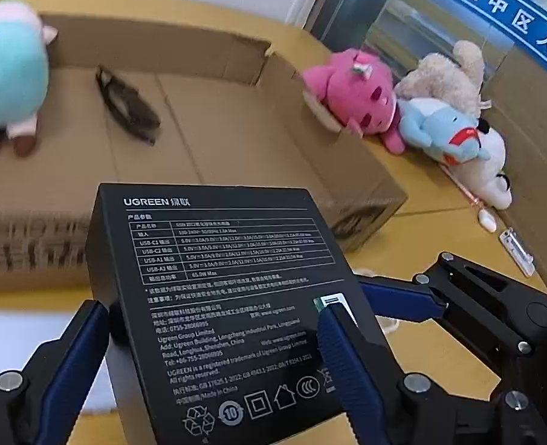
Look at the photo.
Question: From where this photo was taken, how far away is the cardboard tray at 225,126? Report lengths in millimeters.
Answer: Roughly 464mm

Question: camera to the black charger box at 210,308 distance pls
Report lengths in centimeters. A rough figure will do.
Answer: Roughly 11cm

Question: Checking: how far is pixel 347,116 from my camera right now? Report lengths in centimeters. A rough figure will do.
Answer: Roughly 61cm

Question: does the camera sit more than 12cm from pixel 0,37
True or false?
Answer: True

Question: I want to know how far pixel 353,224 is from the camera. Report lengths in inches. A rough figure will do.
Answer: Roughly 14in

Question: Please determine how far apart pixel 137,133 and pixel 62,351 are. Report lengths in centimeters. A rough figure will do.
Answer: Roughly 34cm

